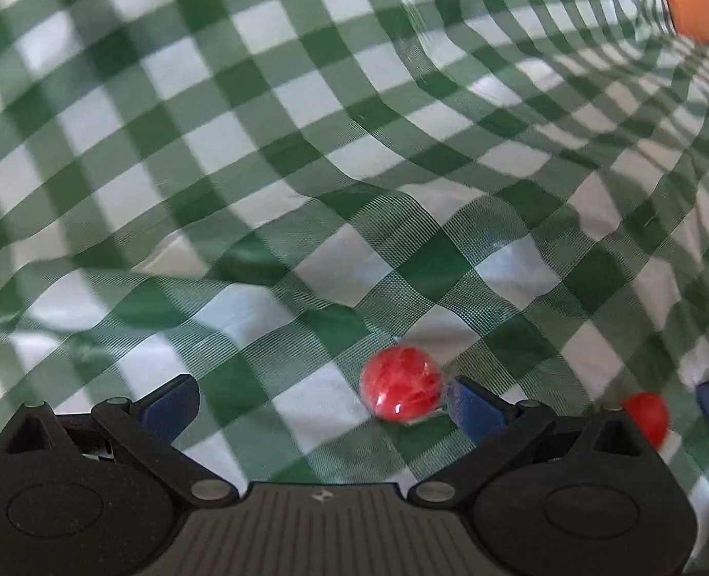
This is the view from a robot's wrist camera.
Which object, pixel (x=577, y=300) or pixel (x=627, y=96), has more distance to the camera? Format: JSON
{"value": "pixel (x=627, y=96)"}

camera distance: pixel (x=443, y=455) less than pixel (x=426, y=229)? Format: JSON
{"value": true}

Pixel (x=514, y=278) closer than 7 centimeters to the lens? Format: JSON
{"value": false}

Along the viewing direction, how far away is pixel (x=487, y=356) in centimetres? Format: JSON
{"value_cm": 16}

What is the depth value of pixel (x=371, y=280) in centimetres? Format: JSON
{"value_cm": 17}

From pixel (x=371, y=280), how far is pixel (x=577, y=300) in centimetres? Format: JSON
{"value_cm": 10}

